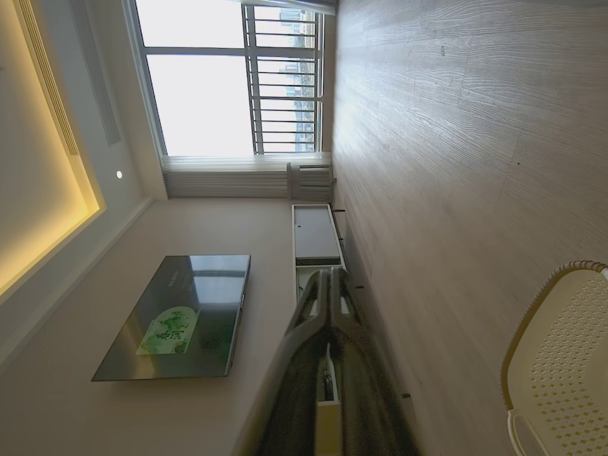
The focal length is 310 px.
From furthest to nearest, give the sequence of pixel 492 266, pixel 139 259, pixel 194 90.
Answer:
pixel 194 90 → pixel 139 259 → pixel 492 266

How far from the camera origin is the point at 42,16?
2.699 m

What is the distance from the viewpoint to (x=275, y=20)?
3.604 meters

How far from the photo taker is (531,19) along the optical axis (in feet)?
1.890

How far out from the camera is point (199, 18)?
12.164 ft

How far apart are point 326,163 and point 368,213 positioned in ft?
6.130

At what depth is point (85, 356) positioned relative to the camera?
203.9 centimetres

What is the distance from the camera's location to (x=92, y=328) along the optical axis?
2.262 metres

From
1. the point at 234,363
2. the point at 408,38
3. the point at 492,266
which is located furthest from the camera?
the point at 234,363

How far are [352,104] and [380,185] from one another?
1.016m

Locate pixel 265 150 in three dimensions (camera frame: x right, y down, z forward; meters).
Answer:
(-0.513, -1.038, 4.244)

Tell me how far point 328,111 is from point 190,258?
7.507ft

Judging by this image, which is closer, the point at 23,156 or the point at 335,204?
the point at 23,156

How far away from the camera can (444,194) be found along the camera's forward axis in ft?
3.219

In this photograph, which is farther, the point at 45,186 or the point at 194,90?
the point at 194,90

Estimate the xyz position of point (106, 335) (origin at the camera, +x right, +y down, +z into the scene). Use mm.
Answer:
(-1325, 723, 2185)

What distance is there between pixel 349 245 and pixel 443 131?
6.261 ft

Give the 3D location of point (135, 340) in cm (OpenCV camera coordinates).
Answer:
(-104.2, 69.9, 201.1)

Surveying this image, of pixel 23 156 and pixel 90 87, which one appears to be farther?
pixel 90 87

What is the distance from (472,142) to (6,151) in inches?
124.91

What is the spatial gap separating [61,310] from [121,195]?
165.8 centimetres

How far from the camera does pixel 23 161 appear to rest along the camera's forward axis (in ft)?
8.458

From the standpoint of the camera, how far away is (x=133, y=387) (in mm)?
1830
